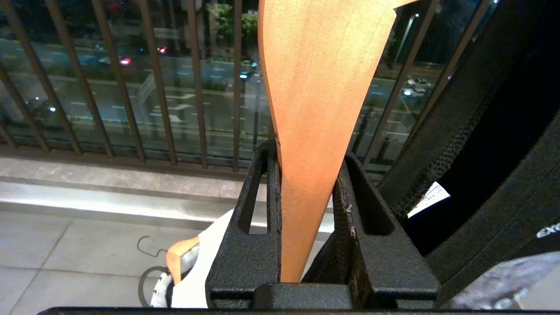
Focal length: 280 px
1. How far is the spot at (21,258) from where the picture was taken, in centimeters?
Approx. 109.9 cm.
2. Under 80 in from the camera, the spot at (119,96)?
Yes.
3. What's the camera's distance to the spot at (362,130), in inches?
Approx. 40.2 in.
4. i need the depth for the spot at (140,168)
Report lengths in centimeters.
Approx. 113.2 cm.
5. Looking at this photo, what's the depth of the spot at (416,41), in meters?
Approx. 0.781 m.
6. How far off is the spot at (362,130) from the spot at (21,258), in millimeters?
Approx. 1415 mm.
